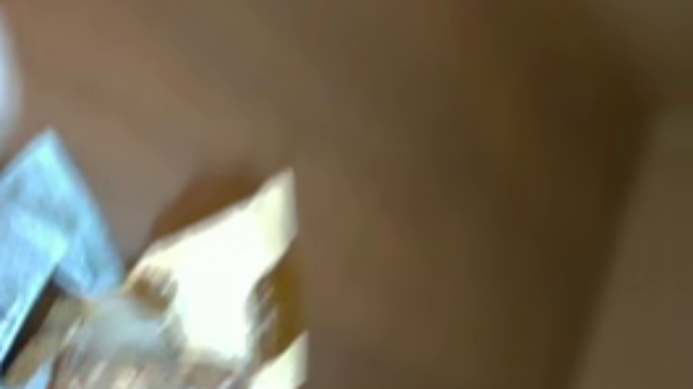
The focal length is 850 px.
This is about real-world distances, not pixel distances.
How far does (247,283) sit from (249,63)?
0.411 ft

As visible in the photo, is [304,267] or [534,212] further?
[534,212]

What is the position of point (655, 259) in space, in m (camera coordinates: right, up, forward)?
(0.347, -0.075, 0.976)

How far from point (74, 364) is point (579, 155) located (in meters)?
0.634

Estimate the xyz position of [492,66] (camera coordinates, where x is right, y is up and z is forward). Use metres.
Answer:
(0.120, 0.106, 0.717)

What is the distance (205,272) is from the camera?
0.451 m

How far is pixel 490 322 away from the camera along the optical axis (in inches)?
30.90

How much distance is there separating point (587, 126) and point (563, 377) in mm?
279

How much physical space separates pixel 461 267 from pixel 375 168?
0.540ft

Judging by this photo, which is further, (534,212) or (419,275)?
(534,212)

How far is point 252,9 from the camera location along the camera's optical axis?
1.582ft

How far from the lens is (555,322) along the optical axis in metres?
0.912

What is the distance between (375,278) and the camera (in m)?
0.623

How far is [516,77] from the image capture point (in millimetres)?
755

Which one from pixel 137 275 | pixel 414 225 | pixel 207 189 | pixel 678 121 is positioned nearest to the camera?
pixel 137 275

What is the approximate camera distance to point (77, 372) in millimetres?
381

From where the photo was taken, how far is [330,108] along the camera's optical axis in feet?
1.811

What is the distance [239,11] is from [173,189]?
10.7cm

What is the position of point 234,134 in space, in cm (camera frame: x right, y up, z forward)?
(-6.5, 3.4, 48.4)

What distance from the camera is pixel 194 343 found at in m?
0.446

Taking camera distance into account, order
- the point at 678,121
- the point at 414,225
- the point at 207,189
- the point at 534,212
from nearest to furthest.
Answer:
the point at 207,189
the point at 414,225
the point at 534,212
the point at 678,121

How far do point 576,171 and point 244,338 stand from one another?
1.717 feet

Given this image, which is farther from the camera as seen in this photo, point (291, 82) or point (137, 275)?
point (291, 82)
